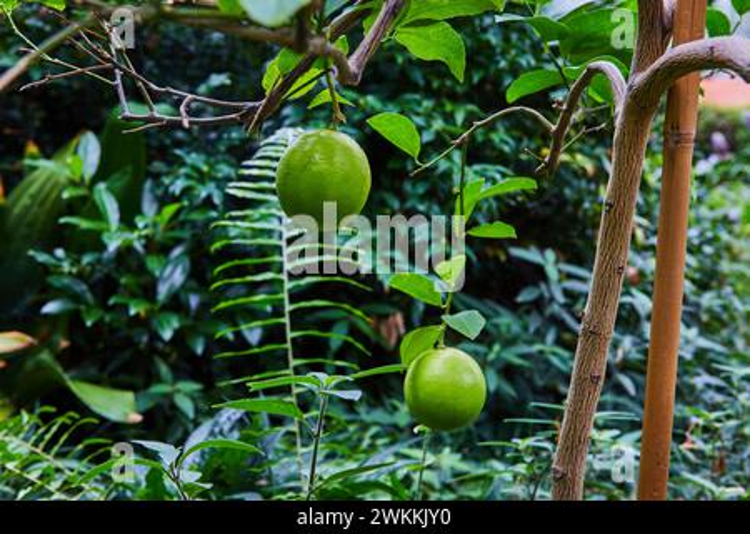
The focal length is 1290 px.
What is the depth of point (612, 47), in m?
1.065
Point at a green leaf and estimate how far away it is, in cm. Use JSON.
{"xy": [265, 406], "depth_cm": 97.7}
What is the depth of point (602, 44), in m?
1.065
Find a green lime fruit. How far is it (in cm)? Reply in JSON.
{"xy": [324, 176], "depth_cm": 81.5}
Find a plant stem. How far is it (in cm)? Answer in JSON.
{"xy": [460, 214], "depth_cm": 95.9}
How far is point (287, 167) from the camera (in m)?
0.828
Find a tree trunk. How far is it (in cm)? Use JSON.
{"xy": [602, 299], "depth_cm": 96.2}
